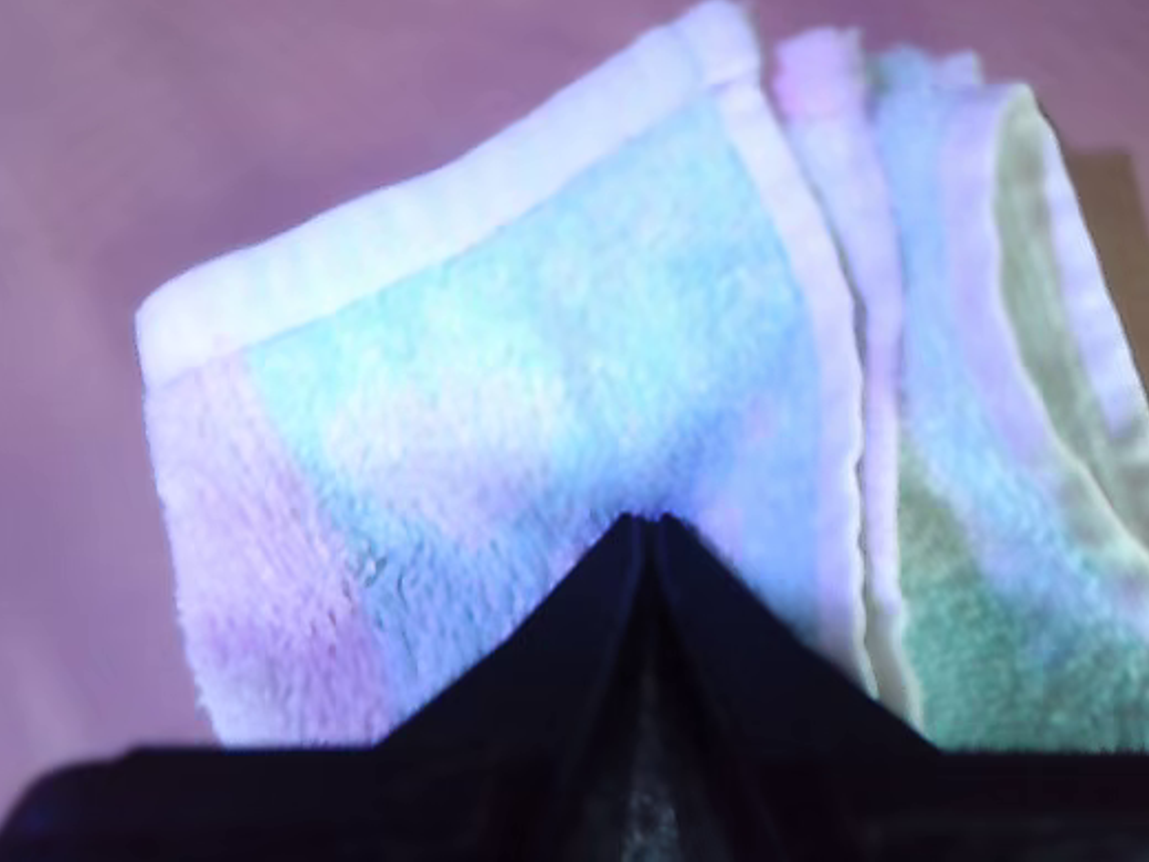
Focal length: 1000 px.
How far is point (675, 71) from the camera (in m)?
0.13
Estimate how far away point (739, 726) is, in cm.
8.1
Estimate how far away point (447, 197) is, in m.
0.14
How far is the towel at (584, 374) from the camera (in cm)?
13.3
